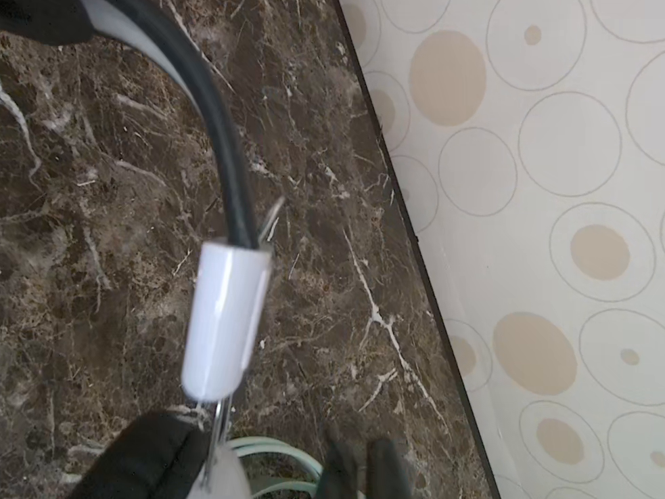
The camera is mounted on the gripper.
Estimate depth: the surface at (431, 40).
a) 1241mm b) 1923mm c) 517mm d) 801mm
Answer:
c
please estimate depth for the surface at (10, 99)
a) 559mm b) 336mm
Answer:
b
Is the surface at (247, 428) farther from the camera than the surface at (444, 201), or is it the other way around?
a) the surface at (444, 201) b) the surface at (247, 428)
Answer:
a
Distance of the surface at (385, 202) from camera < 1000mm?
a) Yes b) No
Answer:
a
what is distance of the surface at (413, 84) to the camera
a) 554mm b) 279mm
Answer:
a
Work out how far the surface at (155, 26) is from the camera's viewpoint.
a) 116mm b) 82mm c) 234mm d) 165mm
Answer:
a
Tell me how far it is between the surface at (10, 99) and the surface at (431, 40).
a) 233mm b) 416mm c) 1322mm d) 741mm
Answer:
b
